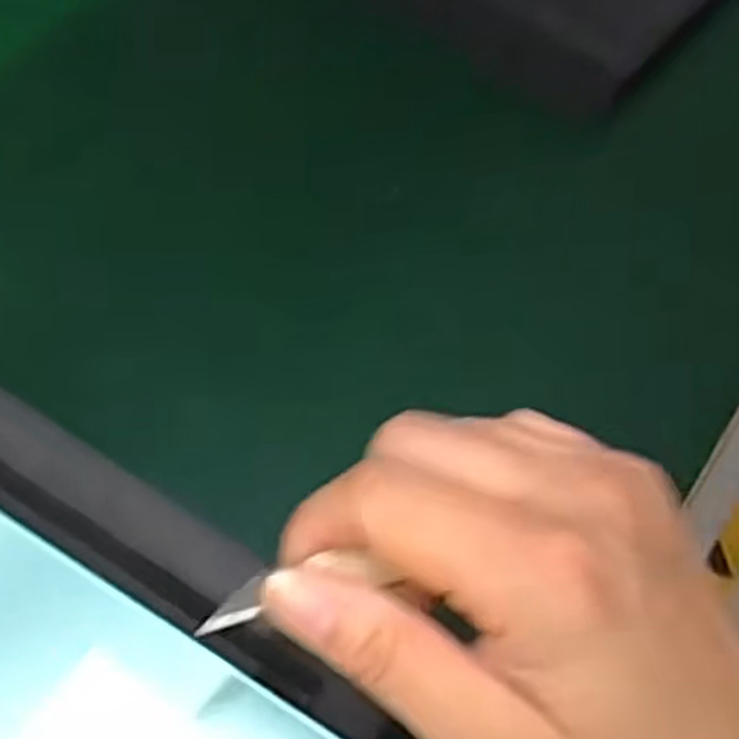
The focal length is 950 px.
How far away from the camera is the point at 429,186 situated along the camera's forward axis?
54.8 centimetres

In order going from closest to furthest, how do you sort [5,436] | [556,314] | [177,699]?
1. [177,699]
2. [5,436]
3. [556,314]

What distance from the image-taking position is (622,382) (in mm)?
488

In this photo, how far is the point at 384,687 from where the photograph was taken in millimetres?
189

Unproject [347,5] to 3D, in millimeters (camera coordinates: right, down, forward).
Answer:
(-17, -199, 561)

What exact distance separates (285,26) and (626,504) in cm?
43.5

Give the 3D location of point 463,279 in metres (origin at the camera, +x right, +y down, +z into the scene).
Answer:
(0.047, -0.046, 0.534)

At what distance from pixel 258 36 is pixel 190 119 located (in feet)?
0.206

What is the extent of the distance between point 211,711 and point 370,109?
399mm

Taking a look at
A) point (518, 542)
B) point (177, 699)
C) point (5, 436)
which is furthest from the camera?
point (5, 436)

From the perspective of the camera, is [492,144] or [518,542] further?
[492,144]

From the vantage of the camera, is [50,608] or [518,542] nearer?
[518,542]

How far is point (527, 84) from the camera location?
0.537m

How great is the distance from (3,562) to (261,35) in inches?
15.81

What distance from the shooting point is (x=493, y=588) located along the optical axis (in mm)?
183

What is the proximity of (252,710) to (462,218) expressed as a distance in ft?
1.168

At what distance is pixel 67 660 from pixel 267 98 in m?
0.397

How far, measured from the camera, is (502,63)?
54.2 cm

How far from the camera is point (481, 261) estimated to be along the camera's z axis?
0.534m

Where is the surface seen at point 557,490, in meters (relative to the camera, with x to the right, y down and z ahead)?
(0.036, 0.025, 0.196)

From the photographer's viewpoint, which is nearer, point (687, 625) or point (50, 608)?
point (687, 625)

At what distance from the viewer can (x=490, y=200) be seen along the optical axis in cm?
53.7

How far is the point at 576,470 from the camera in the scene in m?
0.205
